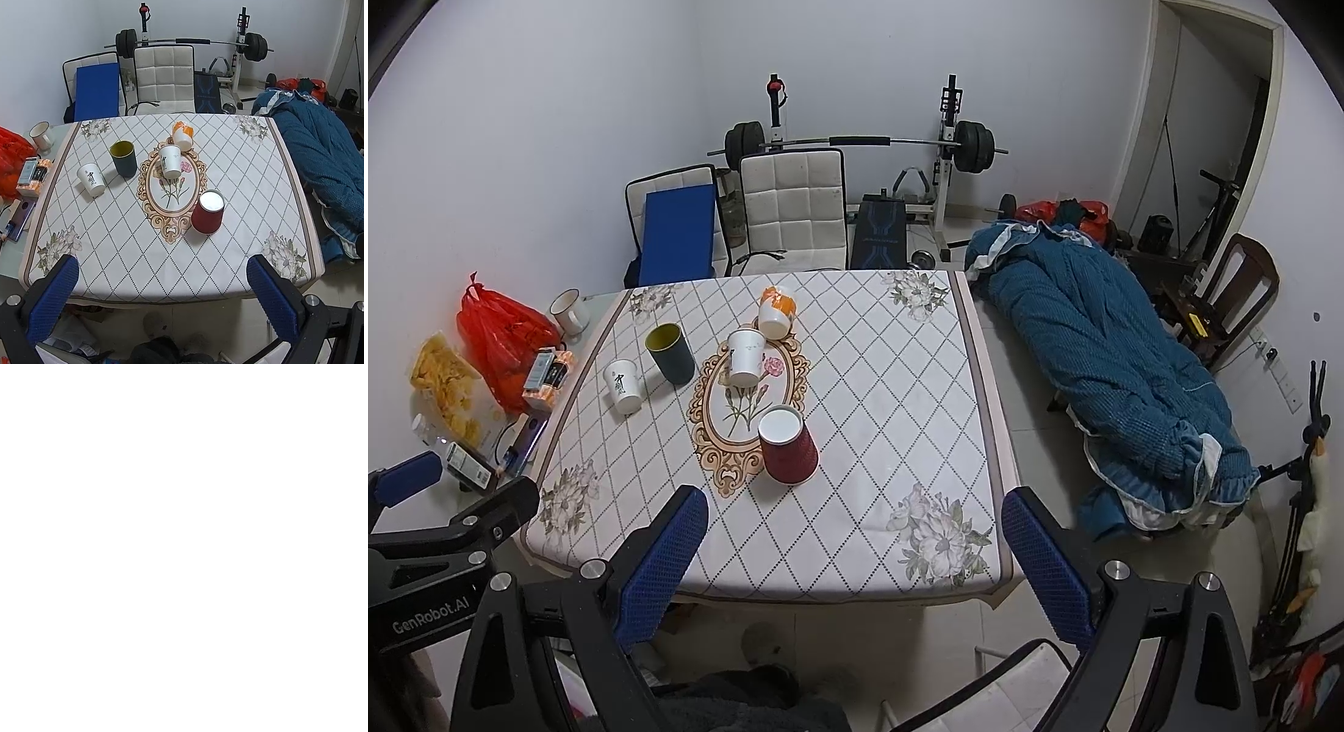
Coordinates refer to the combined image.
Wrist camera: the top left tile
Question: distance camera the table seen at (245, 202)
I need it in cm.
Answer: 57.5cm

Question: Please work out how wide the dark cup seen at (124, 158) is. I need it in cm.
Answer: 6.6cm

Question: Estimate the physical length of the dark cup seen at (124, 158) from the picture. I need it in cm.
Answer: 11.8cm

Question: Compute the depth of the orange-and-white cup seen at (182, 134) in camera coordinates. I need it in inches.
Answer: 25.4in

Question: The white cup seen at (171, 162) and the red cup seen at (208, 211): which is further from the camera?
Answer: the white cup

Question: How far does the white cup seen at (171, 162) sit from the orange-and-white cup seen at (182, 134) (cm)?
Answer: 11.7cm

